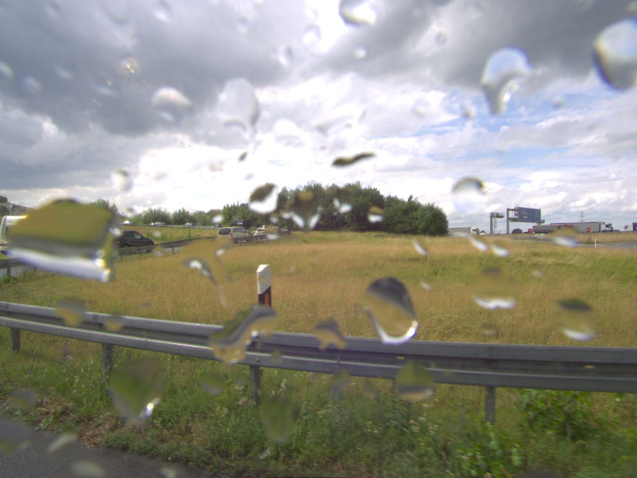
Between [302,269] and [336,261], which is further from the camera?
[336,261]

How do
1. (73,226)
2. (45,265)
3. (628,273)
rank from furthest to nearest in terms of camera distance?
(73,226), (628,273), (45,265)

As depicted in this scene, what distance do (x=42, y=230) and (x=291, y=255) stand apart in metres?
15.6

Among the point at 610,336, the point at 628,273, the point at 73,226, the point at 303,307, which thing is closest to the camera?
the point at 610,336

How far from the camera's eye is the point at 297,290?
12068 millimetres

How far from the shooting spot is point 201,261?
923 inches

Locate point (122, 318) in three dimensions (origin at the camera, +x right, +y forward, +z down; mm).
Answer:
(-4182, 8228, 1619)

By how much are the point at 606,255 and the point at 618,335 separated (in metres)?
26.5

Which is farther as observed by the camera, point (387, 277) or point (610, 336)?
point (387, 277)

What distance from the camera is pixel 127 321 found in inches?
316

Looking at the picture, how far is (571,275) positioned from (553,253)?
9.20 m

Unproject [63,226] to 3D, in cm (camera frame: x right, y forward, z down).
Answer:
(-1523, 2305, -73)

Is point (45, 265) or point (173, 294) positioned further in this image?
point (45, 265)

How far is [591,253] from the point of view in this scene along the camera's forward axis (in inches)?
1120

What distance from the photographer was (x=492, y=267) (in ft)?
78.5

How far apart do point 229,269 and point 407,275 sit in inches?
394

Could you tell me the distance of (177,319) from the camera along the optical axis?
27.0 feet

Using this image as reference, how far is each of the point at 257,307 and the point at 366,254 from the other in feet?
69.9

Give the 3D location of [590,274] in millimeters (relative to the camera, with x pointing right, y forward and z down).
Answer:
(14511, 21154, 1808)

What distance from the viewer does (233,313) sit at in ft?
28.8

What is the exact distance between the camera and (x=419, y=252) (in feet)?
101

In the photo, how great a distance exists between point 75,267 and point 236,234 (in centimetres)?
2632

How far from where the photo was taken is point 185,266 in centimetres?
2148
